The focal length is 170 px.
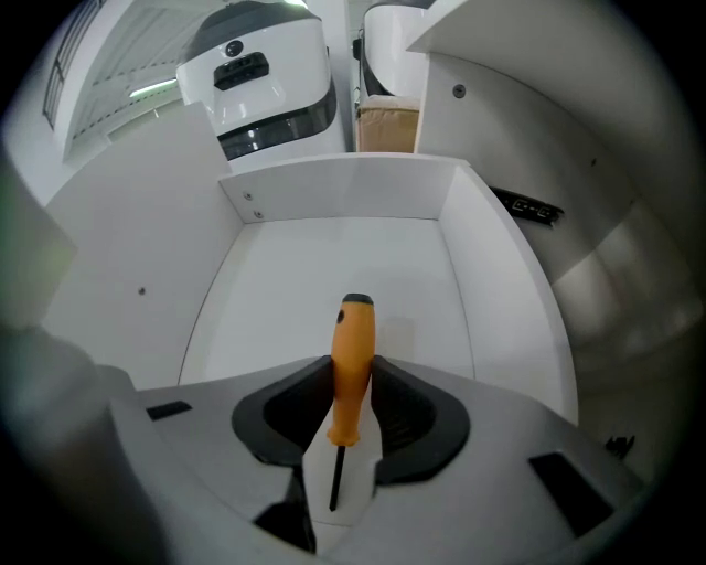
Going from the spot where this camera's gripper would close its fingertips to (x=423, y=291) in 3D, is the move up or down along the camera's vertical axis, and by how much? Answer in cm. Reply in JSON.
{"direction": "up", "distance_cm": 4.0}

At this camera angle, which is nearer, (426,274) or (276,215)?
(426,274)

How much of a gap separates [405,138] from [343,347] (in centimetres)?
31.2

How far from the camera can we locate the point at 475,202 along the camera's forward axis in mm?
120

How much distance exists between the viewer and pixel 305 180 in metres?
0.175

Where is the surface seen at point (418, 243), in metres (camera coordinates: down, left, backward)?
(-0.042, -0.078, -0.188)

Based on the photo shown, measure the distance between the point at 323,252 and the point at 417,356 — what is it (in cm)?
14.6

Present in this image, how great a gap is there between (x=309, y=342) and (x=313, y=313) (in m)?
0.027

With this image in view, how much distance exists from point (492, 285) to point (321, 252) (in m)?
0.171

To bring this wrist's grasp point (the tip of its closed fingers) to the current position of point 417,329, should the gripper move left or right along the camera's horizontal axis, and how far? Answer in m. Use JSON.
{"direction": "right", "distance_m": 0.065}

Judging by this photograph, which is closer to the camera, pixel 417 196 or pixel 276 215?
pixel 417 196

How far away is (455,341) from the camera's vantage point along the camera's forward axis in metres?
0.132

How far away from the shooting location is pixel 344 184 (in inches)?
7.01

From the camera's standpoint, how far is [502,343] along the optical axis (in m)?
0.088

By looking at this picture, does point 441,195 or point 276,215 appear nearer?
point 441,195

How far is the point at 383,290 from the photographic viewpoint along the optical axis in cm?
16.2

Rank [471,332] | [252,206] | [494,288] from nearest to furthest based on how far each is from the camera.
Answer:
[494,288] → [471,332] → [252,206]

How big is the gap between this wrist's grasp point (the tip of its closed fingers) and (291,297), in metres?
0.088

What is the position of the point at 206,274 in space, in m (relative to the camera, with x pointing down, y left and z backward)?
(-0.006, 0.187, -0.174)

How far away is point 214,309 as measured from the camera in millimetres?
165

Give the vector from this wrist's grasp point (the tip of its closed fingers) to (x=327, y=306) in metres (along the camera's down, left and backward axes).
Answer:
(-0.026, 0.018, -0.052)

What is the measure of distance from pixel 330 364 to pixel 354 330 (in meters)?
0.027

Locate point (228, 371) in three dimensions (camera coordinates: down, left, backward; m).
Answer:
(0.091, 0.122, -0.130)

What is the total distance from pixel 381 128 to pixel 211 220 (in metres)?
0.288

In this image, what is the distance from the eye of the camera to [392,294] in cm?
16.0

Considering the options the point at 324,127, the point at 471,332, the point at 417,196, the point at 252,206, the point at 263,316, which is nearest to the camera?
the point at 471,332

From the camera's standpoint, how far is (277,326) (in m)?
0.151
